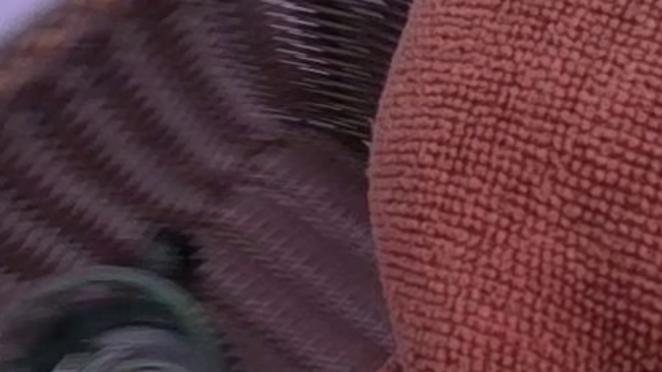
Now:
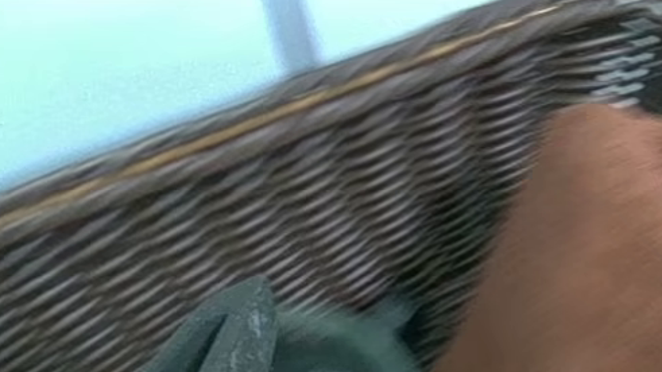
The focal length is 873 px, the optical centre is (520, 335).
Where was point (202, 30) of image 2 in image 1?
out of view
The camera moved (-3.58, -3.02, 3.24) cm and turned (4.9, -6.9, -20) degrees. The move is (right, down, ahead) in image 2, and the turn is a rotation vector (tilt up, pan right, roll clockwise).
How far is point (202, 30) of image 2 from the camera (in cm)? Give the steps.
Same point in image 1: out of view, so can't triangulate
Depth ~ 23.7 cm
